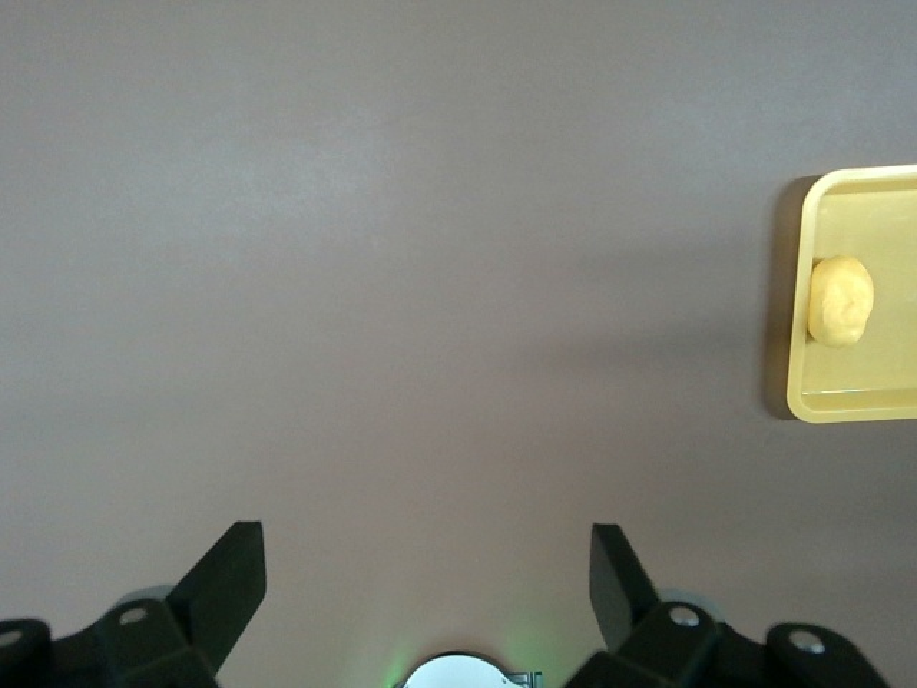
<question>Horizontally speaking, does the potato need to move left or right to be in the middle of the image?
[a] left
[b] right</question>
<answer>[a]</answer>
<question>Assuming the camera doesn't move, which way should the tray located at (860, 399) be pushed sideways so it sits in the horizontal centre of the image?
[a] left
[b] right</question>
<answer>[a]</answer>
